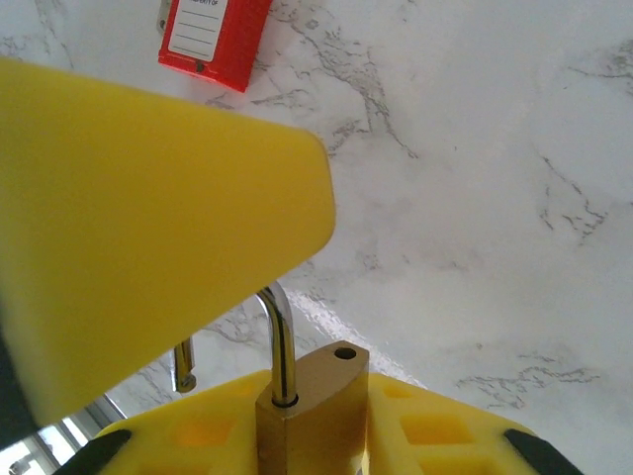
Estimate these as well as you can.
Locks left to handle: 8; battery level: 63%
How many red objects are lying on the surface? One
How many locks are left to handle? There are 8 locks left to handle.
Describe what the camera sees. A gripper with yellow fingers is holding a brass-coloured padlock whose shiny metal shackle is open. Below is a white surface with grey marble-like veins, and a red item with a white label lies near the top edge.
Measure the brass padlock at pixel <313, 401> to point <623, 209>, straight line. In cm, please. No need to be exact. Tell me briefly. Around 11 cm, point to point.
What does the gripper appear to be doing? Holding or moving an open padlock
